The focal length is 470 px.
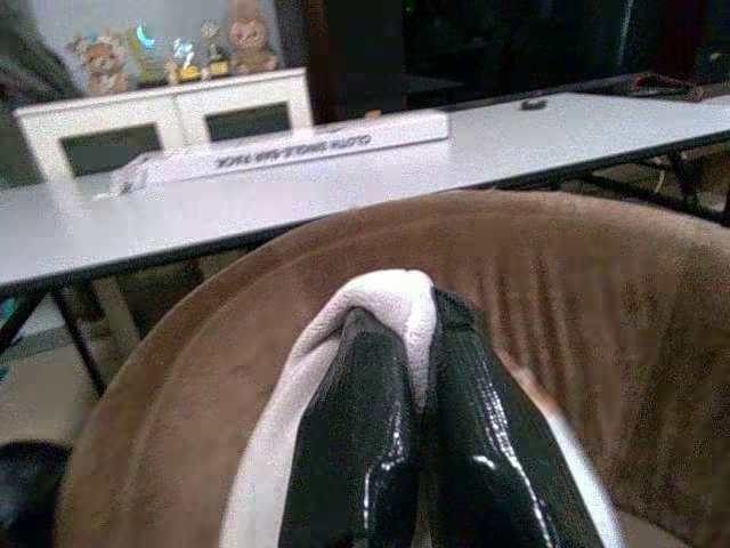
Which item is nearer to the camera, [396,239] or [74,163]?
[396,239]

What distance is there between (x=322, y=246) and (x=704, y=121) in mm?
833

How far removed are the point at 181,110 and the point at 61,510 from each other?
104.4 centimetres

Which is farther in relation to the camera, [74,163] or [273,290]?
[74,163]

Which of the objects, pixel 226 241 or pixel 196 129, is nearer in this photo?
pixel 226 241

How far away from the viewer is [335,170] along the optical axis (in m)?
0.92

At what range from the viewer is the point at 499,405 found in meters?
0.06

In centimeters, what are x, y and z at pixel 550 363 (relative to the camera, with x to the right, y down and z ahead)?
(22.5, 11.0, 56.5)

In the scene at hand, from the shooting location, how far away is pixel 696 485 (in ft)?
1.65

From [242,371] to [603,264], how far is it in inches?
17.33

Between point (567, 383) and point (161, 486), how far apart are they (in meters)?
0.46

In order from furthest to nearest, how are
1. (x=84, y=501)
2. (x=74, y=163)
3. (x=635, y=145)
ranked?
(x=74, y=163)
(x=635, y=145)
(x=84, y=501)

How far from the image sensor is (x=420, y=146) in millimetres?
1016

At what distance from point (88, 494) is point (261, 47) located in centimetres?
150.3

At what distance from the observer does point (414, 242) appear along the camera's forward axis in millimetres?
604

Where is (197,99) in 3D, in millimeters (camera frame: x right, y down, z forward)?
(-440, -456, 1226)

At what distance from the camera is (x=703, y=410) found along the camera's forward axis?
1.600 feet

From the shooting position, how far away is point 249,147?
1.00 meters

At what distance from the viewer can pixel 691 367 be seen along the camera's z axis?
1.629 ft

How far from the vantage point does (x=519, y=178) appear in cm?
75.7

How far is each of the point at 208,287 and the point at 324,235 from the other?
0.534ft

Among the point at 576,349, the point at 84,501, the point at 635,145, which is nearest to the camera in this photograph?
the point at 84,501

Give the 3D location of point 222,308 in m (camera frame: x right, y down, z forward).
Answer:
(-0.169, 0.042, 0.556)
